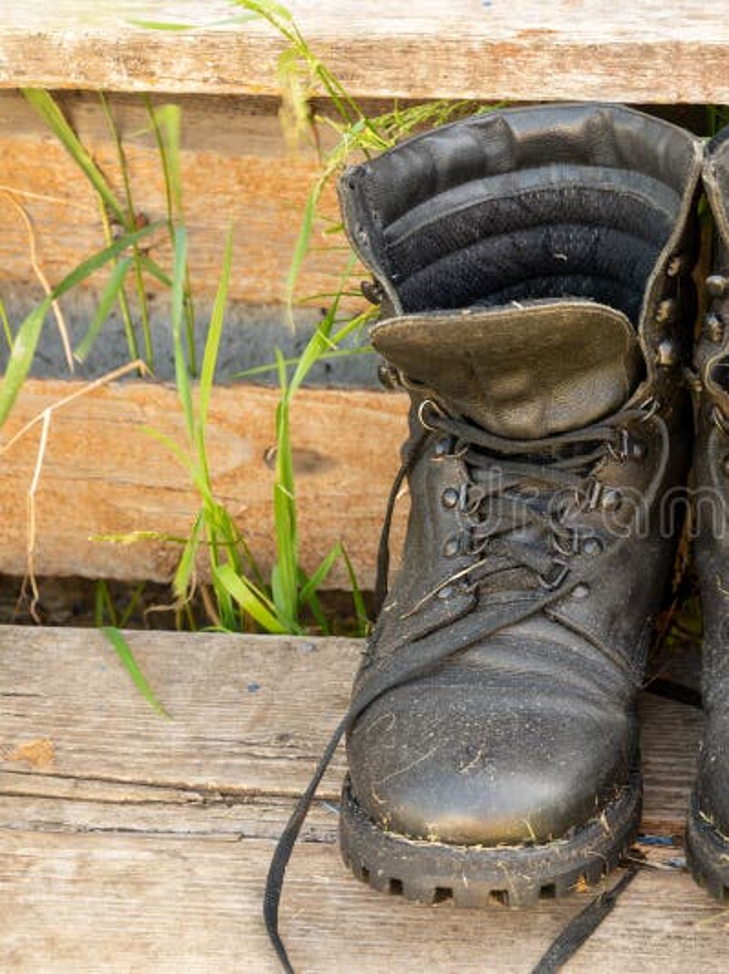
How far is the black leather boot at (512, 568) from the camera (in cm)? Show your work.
Edges: (538, 103), (455, 903)
True size: about 30.6 cm
Size in the image = sqrt((538 - 455)^2 + (903 - 103)^2) = 804 px
Focal length: about 3920 px
Depth = focal length * true size / size in the image = 3920 * 30.6 / 804 = 149.2 cm
